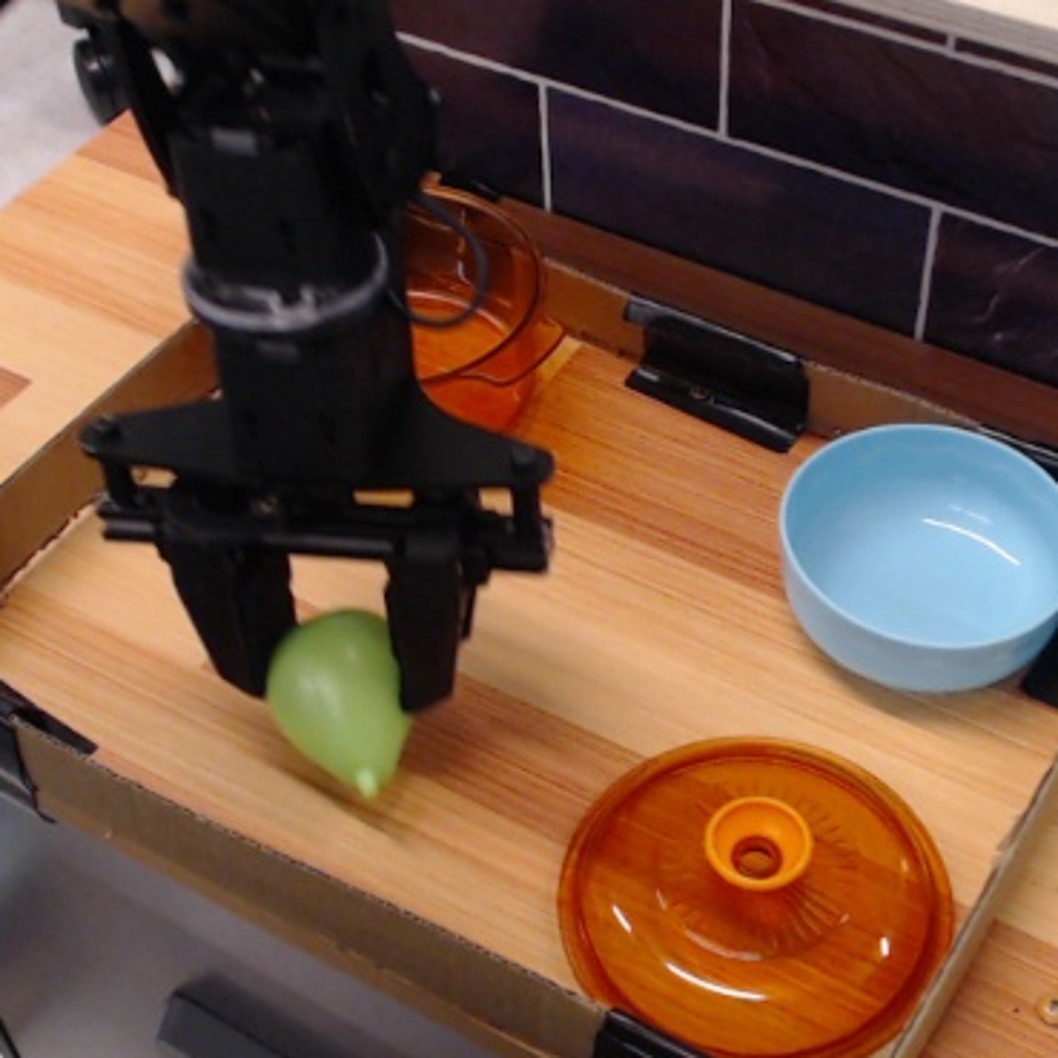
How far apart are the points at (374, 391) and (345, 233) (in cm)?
4.1
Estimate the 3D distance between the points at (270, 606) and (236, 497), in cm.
3.7
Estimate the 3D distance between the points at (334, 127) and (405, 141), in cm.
1.8
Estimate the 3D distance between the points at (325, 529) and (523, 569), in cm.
4.4
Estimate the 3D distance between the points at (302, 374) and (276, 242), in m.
0.031
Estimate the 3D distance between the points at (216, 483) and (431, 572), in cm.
5.2
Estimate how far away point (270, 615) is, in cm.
41.2
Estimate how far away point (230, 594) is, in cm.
38.4
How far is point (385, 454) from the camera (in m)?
0.367
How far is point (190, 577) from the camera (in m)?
0.382
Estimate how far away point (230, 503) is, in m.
0.383
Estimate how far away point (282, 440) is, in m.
0.355
